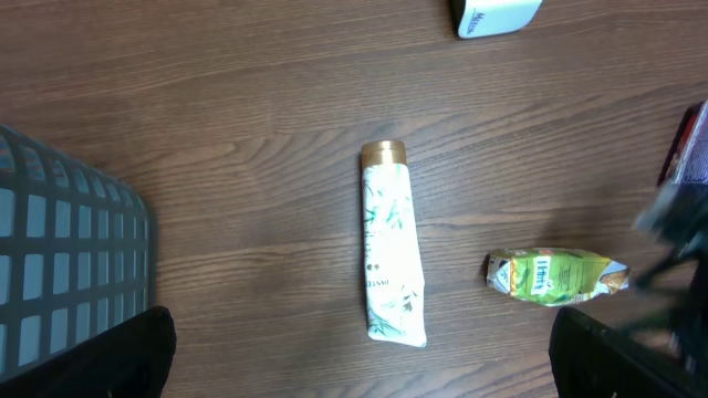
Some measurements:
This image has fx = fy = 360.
Give me the side offset to the packet at [549, 276], measured from the fingertips. Use millimeters.
188 mm to the right

How far is it from the fingertips to the white tube at [392, 253]? Use millimeters.
Approximately 264 mm

Looking down the gripper's axis, how far ahead of the tips is the packet at [549, 276]? Use millimeters.
Approximately 208 mm

